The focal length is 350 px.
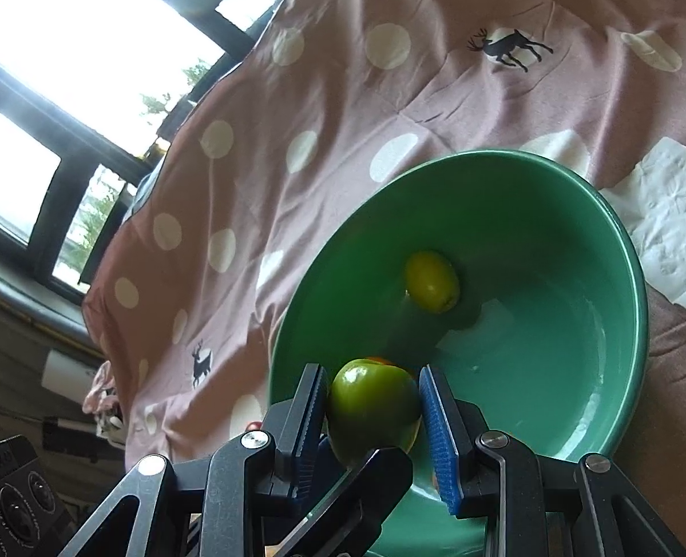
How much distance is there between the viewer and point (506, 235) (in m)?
0.195

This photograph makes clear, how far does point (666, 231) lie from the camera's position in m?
0.141

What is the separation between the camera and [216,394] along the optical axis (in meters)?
0.379

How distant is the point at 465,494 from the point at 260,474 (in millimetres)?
46

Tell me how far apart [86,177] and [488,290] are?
1374 mm

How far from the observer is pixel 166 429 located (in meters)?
0.411

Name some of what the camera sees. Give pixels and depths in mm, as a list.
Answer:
- green bowl (547, 171): 132 mm
- green apple (373, 400): 101 mm

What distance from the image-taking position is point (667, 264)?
13.4cm

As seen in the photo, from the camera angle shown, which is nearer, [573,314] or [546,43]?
[573,314]

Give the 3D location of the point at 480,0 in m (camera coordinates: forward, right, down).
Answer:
(0.311, 0.159, -0.345)

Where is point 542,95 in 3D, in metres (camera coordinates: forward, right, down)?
(0.264, 0.185, -0.176)

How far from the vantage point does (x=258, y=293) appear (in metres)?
0.374

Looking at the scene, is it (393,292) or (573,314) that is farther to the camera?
(393,292)

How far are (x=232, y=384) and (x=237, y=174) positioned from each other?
0.336 meters

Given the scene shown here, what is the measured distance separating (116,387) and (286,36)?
0.820m

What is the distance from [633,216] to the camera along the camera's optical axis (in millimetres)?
162

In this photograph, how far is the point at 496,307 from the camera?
203 mm

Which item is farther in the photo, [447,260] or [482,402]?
[447,260]
